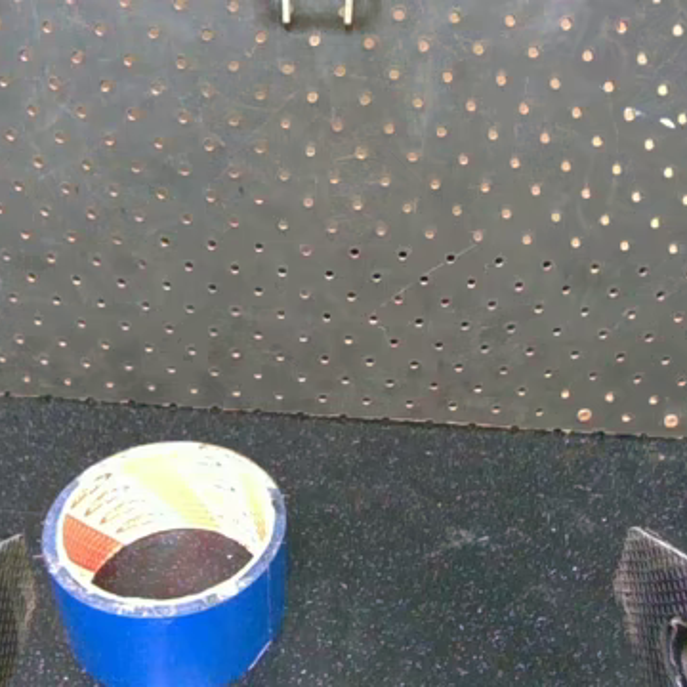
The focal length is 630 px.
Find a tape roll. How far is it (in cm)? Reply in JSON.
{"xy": [170, 499], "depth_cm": 28.9}
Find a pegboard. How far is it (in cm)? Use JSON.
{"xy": [514, 212], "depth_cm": 32.4}
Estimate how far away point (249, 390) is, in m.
0.376
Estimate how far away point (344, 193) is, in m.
0.324
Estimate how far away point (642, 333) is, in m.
0.348
